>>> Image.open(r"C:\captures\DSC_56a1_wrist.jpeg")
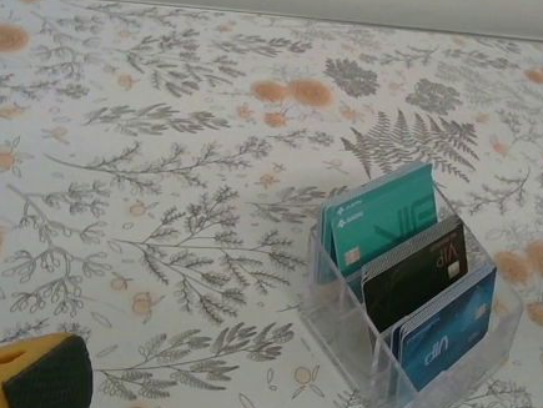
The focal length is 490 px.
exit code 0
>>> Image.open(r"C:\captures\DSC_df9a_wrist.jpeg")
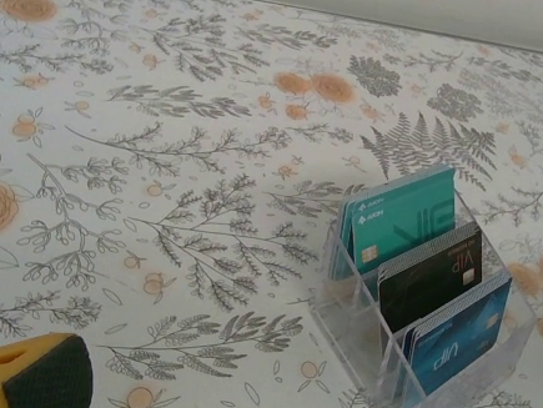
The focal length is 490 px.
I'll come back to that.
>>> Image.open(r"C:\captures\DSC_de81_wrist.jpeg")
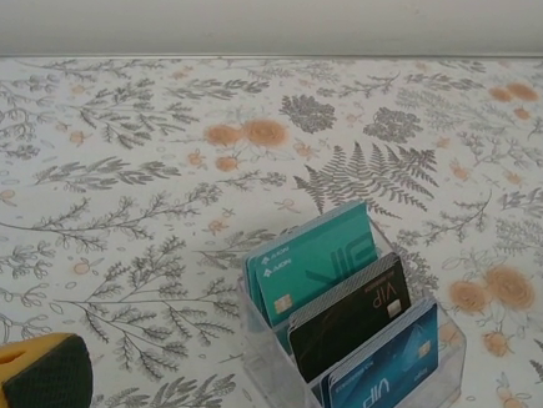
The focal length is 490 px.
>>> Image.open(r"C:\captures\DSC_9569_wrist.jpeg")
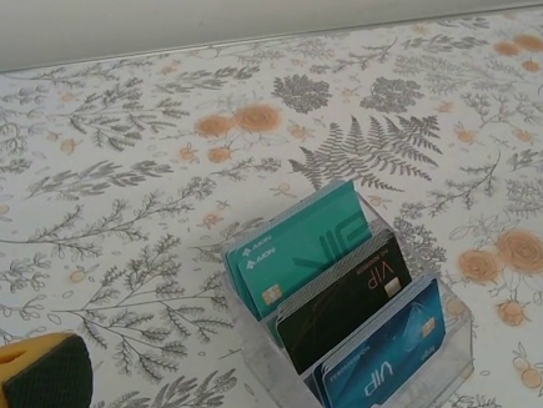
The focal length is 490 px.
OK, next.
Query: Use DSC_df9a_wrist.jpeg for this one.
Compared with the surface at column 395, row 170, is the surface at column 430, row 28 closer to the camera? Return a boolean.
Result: false
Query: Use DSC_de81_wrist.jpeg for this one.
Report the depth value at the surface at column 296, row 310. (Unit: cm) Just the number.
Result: 28.7
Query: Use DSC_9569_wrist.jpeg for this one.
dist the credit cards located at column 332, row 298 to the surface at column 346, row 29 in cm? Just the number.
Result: 42.6
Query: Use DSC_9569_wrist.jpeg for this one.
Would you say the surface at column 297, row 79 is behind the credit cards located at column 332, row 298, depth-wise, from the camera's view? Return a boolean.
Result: true
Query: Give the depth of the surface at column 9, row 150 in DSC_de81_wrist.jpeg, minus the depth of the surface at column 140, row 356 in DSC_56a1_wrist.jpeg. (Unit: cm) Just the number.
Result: 13.1
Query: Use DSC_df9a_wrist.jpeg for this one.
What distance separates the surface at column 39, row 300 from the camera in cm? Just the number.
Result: 27.0
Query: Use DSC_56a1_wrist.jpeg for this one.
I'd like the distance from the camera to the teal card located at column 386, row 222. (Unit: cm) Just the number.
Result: 28.9
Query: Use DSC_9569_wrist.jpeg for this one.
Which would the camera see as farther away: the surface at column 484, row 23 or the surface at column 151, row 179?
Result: surface at column 484, row 23
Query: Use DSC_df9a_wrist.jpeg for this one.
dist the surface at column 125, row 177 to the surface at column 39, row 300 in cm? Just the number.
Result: 9.4
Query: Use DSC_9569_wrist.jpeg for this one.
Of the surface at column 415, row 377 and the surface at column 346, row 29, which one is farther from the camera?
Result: surface at column 346, row 29
